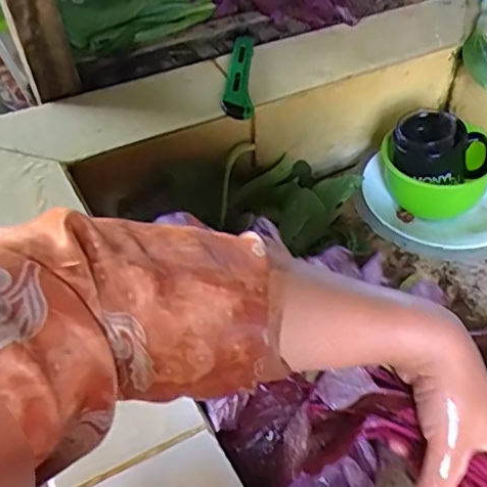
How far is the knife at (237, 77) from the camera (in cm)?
63.9
